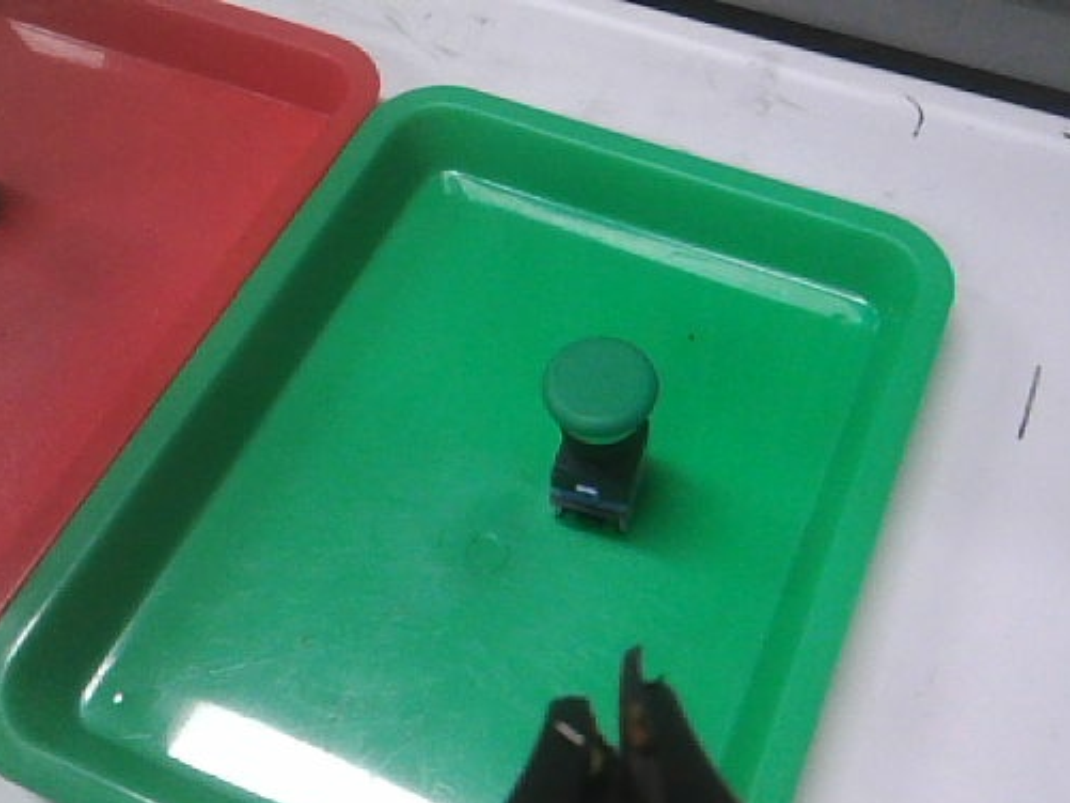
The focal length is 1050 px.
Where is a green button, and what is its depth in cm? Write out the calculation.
Position in the image: (599, 379)
Edges: (543, 390), (656, 390)
Span in the image = 656 - 543 = 113 px
Physical span ≈ 3.6 cm
Distance = focal length × physical span / span in the image = 1050 × 3.6 / 113 = 33.5 cm
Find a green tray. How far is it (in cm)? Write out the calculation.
Position in the image: (291, 646)
Edges: (145, 425), (837, 650)
Span in the image = √((837 - 145)² + (650 - 425)²) = 728 px
Physical span ≈ 25.6 cm
Distance = focal length × physical span / span in the image = 1050 × 25.6 / 728 = 36.9 cm
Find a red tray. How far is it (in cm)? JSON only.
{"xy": [154, 137], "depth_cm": 49.0}
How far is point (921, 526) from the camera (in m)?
0.40
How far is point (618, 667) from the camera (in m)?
0.37
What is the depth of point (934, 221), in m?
0.47
